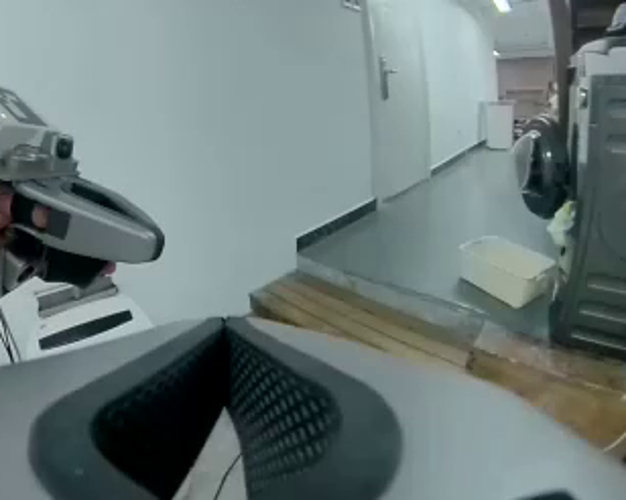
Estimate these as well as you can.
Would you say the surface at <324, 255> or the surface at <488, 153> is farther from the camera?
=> The surface at <488, 153>.
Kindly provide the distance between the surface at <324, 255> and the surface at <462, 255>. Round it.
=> 2 ft.
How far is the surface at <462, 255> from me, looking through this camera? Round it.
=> 5 ft.
